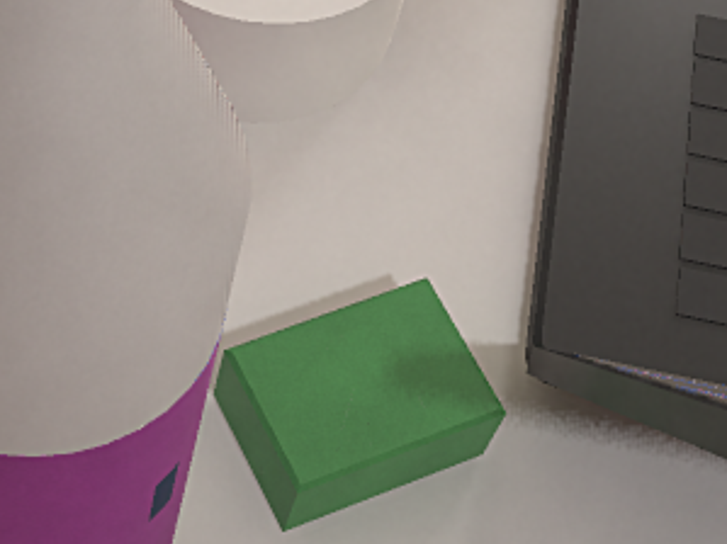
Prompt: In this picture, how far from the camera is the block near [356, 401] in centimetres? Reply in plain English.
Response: 47 centimeters or so.

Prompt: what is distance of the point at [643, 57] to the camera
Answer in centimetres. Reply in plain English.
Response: Its depth is about 57 centimeters.

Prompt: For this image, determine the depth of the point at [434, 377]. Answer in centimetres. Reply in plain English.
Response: Its depth is about 48 centimeters.

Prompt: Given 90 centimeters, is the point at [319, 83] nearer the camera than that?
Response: Yes.

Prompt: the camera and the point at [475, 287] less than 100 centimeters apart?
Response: Yes.

